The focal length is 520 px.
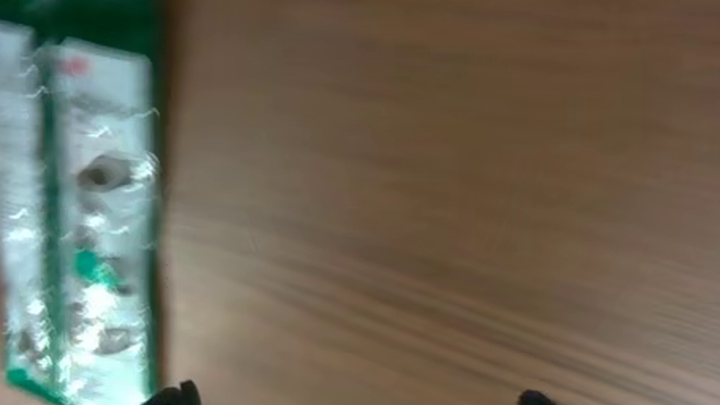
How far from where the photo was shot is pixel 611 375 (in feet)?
0.69

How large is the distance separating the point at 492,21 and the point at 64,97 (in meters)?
0.23

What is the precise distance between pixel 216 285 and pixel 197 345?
47mm

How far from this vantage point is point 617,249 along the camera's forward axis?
0.20 metres

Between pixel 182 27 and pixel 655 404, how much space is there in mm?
270

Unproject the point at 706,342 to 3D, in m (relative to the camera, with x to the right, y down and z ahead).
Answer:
(0.131, 0.053, 0.195)

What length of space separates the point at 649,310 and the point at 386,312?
0.362 feet

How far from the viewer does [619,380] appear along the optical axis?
0.21 m

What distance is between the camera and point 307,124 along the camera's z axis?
0.24 metres

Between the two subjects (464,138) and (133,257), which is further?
(133,257)

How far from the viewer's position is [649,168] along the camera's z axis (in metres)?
0.19

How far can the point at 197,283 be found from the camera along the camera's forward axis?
0.956ft

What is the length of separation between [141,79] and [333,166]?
108mm

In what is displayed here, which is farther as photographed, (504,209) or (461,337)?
(461,337)

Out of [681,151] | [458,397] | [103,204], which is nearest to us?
[681,151]

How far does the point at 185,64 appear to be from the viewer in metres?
0.26

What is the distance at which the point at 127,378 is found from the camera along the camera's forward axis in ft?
1.05

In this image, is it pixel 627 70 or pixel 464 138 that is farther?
pixel 464 138

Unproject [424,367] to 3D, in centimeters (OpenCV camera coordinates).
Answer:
(3.1, 8.0, 24.5)

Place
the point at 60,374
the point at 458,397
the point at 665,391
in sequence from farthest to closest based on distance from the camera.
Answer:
the point at 60,374, the point at 458,397, the point at 665,391

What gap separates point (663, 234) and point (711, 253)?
0.055 feet

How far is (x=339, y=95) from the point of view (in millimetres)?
230

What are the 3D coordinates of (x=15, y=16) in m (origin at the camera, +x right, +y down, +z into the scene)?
(-0.189, -0.102, 0.279)
